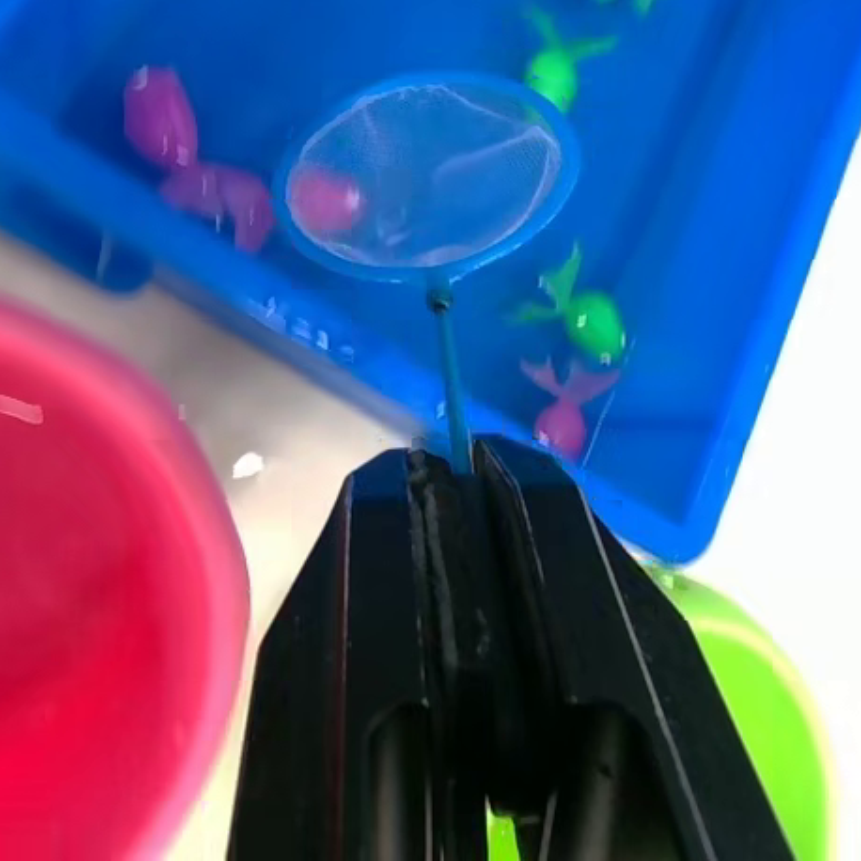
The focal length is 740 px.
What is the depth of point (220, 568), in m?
0.141
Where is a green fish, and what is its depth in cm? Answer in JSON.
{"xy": [589, 314], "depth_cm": 24.1}
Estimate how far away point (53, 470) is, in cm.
18.8
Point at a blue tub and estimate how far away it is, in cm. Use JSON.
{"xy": [719, 123], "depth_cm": 26.4}
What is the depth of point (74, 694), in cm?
18.3
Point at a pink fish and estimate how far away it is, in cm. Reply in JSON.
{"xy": [158, 117], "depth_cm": 19.3}
